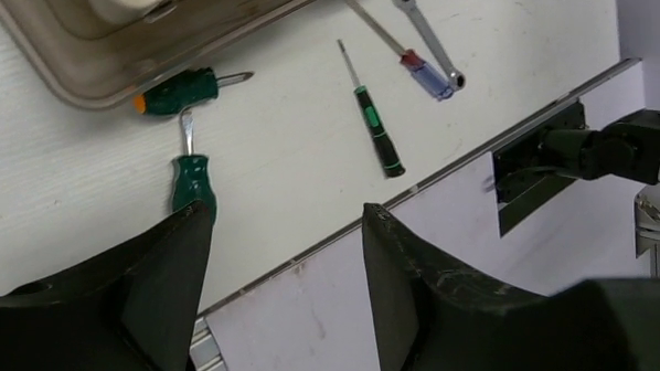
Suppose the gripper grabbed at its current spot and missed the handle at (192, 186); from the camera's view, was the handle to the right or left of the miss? Left
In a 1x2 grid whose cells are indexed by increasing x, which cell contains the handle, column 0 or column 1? Column 0
